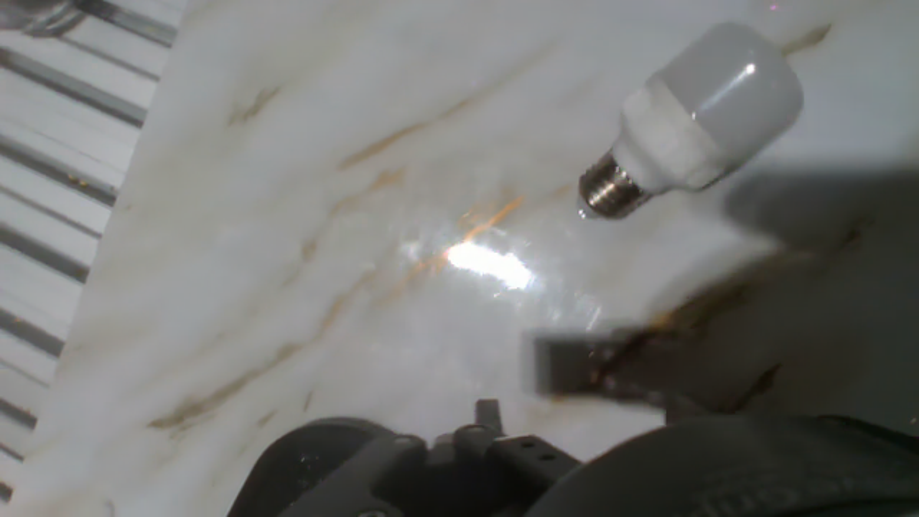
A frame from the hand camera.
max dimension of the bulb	0.11 m.
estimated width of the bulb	0.05 m.
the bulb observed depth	0.29 m.
